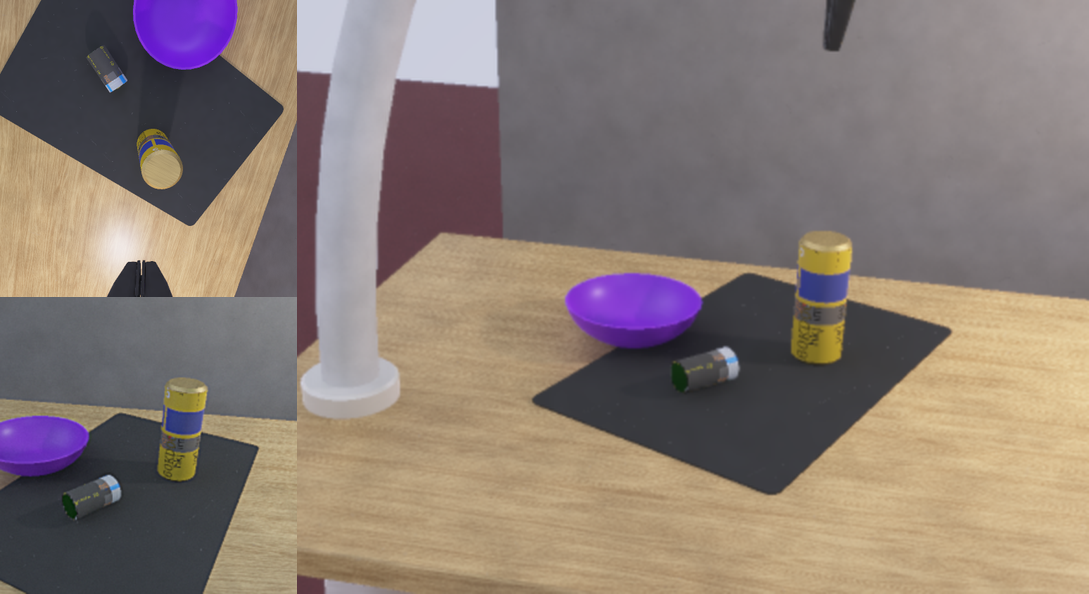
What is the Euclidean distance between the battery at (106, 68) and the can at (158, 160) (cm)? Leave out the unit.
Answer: 16.1
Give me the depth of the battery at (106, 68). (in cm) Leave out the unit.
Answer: 41.0
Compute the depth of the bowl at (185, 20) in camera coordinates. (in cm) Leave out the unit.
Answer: 42.8
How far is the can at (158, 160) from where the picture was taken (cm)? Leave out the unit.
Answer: 34.8
